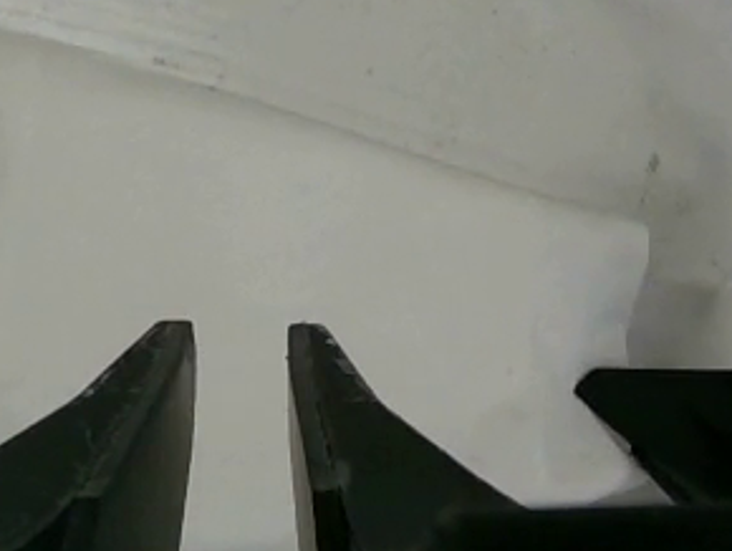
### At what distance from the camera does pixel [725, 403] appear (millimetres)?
About 362 mm

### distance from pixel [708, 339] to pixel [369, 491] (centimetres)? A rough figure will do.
About 40 cm

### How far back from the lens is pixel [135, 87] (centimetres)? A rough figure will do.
About 24 cm

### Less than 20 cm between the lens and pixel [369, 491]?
Yes

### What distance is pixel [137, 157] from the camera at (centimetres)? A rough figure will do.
About 24 cm

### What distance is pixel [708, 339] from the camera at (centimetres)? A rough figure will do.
About 46 cm

